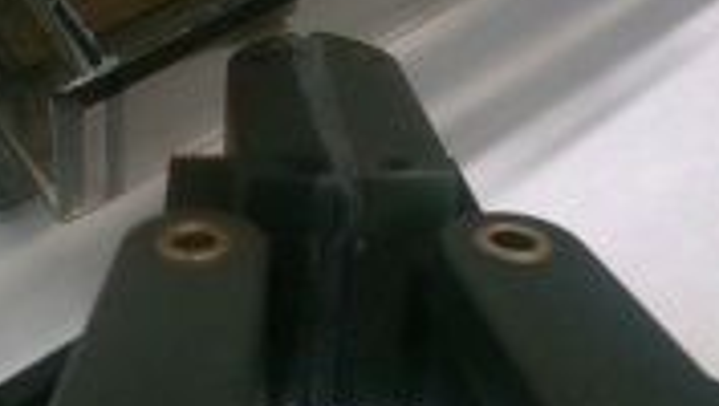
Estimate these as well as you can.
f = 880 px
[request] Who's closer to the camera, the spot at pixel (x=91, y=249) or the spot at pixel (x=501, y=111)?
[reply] the spot at pixel (x=91, y=249)
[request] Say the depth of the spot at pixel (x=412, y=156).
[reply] 8.9 cm
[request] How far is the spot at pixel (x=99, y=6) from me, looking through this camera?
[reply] 16.0 cm
